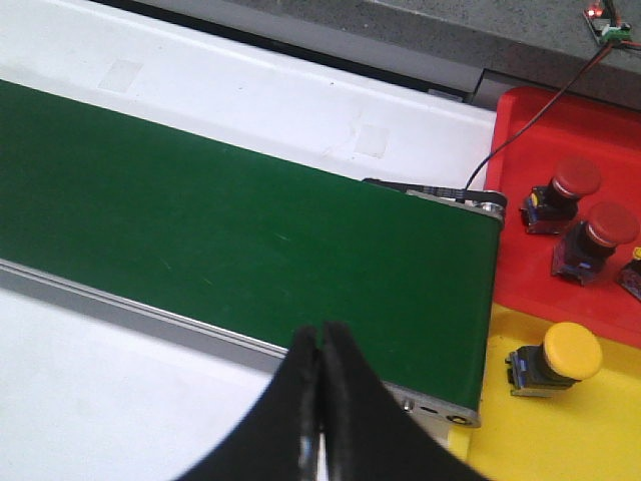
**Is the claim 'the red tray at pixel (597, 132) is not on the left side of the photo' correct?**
Yes

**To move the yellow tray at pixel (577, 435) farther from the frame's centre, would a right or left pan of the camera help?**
Left

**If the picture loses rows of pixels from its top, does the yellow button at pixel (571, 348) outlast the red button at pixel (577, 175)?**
Yes

